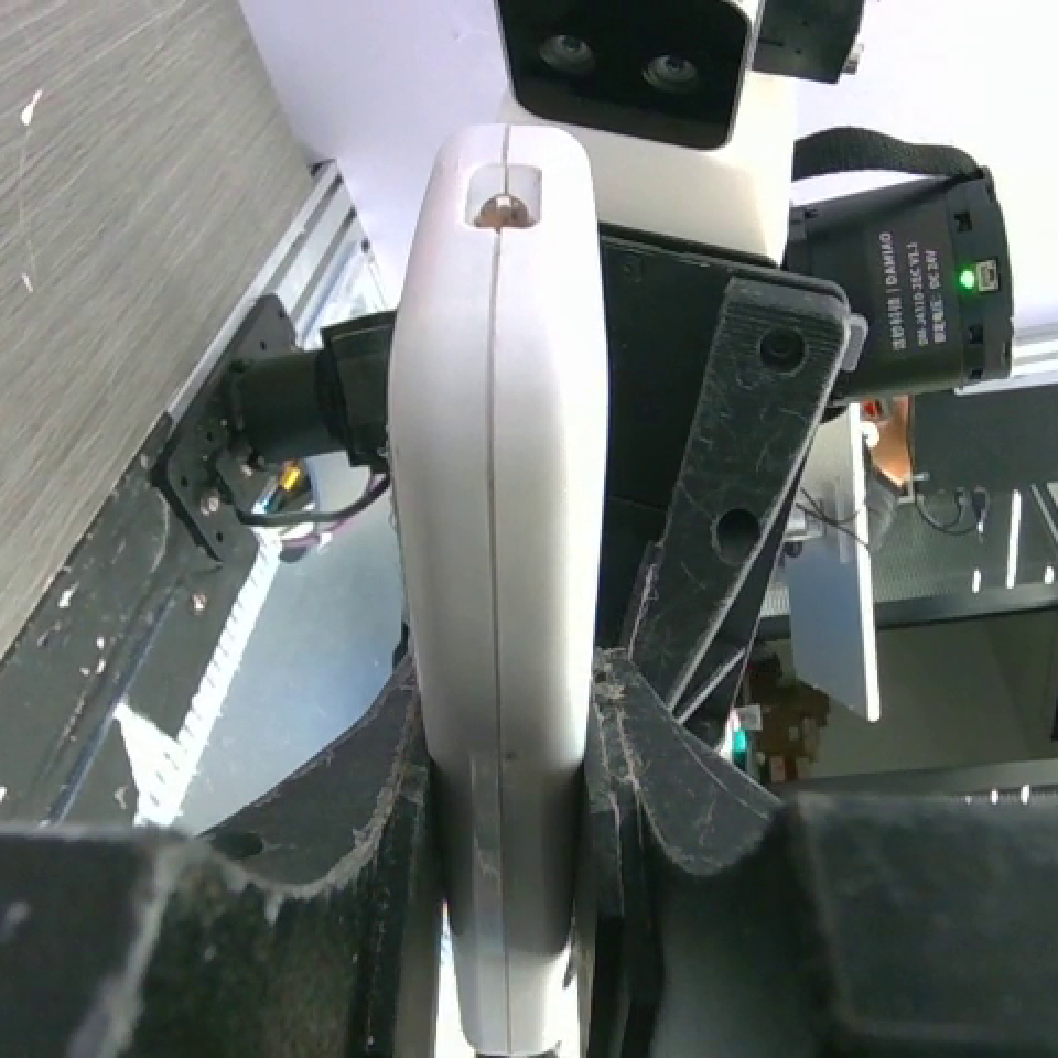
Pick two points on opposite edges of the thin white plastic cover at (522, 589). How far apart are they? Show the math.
Actual size ≈ 1.6 cm
Endpoints: (406, 589), (596, 589)
Size in pixels = 596 - 406 = 190 px
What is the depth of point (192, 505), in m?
0.52
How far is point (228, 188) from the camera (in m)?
0.62
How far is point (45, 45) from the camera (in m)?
0.46
